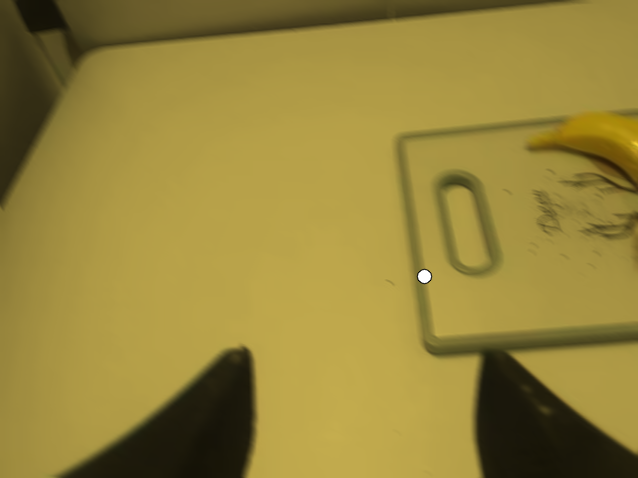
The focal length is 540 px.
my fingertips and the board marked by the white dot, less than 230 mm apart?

no

